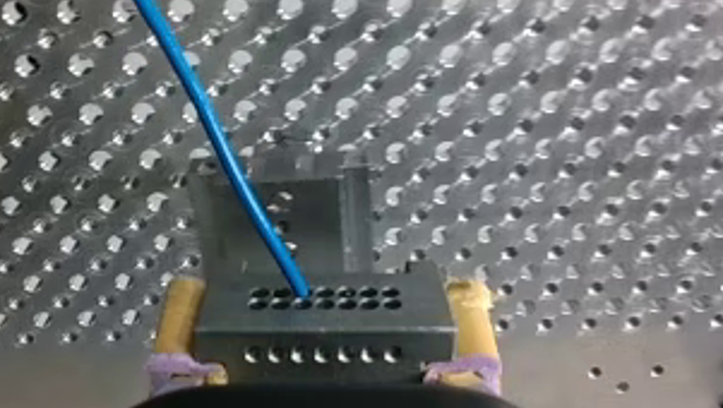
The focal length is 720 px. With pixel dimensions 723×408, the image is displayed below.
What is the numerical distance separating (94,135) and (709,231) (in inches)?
10.66

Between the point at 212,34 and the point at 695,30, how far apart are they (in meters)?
0.185

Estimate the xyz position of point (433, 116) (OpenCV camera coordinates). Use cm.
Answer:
(2.9, -3.6, 29.8)

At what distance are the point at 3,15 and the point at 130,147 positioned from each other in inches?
2.69

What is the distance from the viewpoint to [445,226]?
1.061ft

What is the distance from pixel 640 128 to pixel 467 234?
0.083 meters

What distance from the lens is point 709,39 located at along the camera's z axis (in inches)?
11.32

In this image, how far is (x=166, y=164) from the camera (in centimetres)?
30.0

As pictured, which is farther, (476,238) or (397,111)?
(476,238)

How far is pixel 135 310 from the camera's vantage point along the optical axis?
0.331 m

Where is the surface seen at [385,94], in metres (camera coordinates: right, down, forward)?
(0.010, -0.044, 0.292)

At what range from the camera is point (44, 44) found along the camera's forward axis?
10.73 inches

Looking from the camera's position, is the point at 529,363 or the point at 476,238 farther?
the point at 529,363

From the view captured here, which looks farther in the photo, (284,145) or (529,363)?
(529,363)

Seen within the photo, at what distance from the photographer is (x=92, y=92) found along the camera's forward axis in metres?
0.283

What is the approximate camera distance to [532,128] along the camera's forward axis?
30.4 cm

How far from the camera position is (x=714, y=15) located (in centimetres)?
28.2
